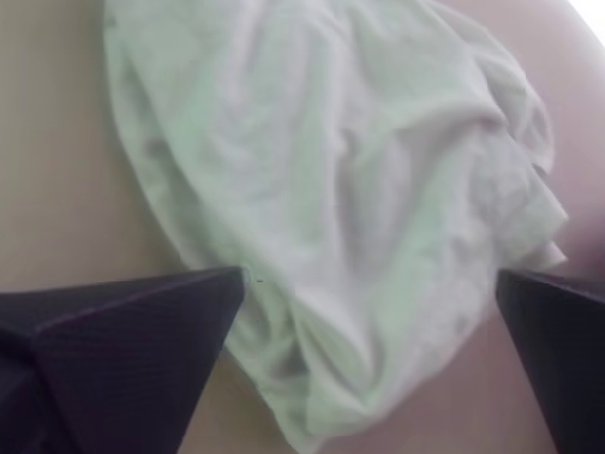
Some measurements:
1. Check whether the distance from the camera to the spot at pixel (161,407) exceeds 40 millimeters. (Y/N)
Y
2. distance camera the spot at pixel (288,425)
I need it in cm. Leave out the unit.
17.6
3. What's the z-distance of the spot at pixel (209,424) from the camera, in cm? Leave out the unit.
18.1
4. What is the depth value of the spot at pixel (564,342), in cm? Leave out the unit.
6.7
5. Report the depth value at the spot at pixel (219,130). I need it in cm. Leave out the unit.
15.1
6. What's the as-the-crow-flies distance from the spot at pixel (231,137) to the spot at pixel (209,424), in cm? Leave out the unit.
13.4
